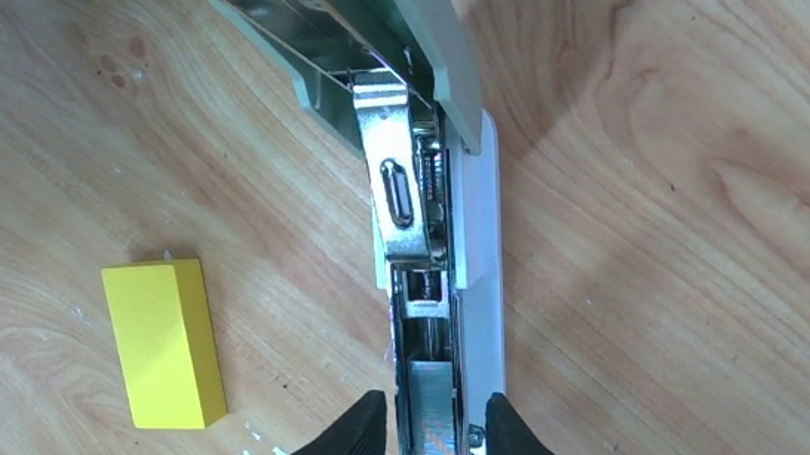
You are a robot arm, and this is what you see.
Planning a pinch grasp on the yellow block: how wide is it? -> about 2.8 cm
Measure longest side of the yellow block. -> about 5.0 cm
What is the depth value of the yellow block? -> about 18.1 cm
